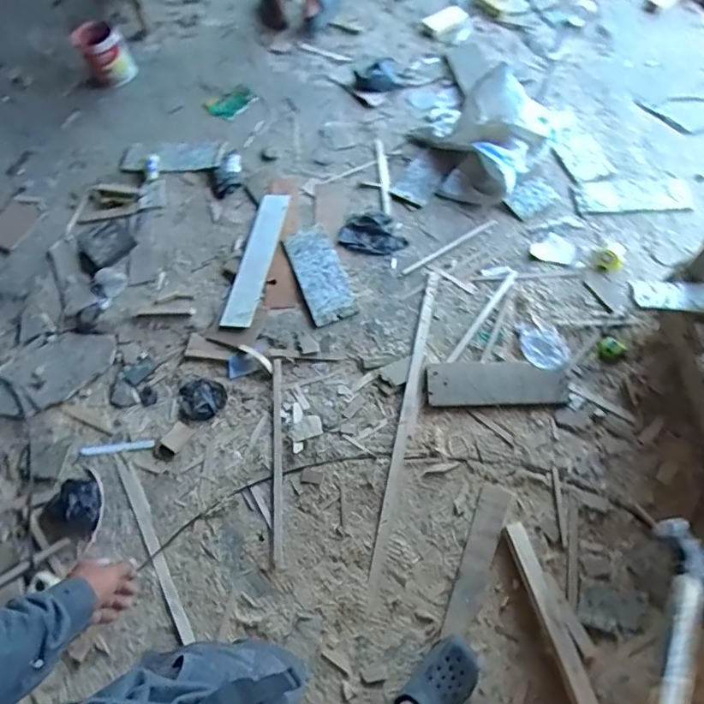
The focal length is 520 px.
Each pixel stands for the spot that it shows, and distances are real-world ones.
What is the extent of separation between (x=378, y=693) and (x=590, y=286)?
1.364m

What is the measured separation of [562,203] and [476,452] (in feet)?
3.376

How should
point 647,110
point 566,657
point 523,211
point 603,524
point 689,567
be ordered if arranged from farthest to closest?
point 647,110, point 523,211, point 603,524, point 566,657, point 689,567

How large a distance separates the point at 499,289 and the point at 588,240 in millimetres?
403

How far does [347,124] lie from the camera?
220.8 centimetres

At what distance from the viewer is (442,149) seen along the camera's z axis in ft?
6.618

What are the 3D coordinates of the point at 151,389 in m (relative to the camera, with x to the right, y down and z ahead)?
(-0.679, 0.126, 1.773)

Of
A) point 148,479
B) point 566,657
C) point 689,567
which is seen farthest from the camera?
point 148,479

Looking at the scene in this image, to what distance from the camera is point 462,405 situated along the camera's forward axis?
1.594 meters

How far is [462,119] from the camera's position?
1.974 m

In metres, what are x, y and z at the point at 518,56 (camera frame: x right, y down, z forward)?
(0.762, -1.354, 2.401)

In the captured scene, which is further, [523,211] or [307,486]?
[523,211]

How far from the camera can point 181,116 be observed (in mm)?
2402

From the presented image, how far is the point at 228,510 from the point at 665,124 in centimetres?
227.1

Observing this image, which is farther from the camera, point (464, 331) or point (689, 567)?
point (464, 331)

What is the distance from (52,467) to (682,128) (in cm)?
272.7

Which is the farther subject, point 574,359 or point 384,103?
point 384,103

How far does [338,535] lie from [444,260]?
0.989 m

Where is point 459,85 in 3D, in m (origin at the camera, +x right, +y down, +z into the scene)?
(0.463, -1.149, 2.259)

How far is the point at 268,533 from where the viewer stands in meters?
1.470

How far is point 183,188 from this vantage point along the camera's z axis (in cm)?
213.8

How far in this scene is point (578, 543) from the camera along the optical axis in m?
1.378

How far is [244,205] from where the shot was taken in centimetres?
210.9
